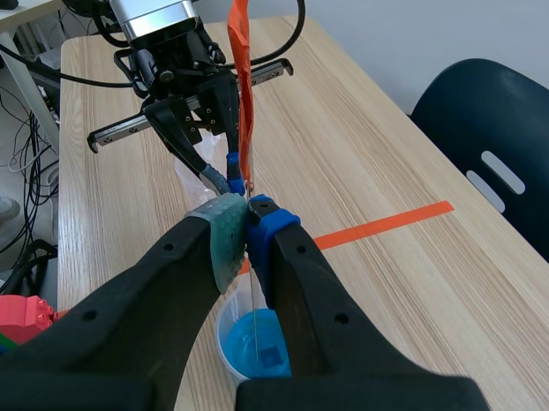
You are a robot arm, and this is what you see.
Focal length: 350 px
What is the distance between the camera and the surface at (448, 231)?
I'd say 48.5 cm.
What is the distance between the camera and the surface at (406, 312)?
I'd say 40.9 cm.
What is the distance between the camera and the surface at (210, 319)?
I'd say 39.2 cm.
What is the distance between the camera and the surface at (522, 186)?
I'd say 63.4 cm.
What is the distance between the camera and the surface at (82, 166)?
I'd say 52.9 cm.
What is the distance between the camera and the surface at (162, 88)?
I'd say 27.0 cm.
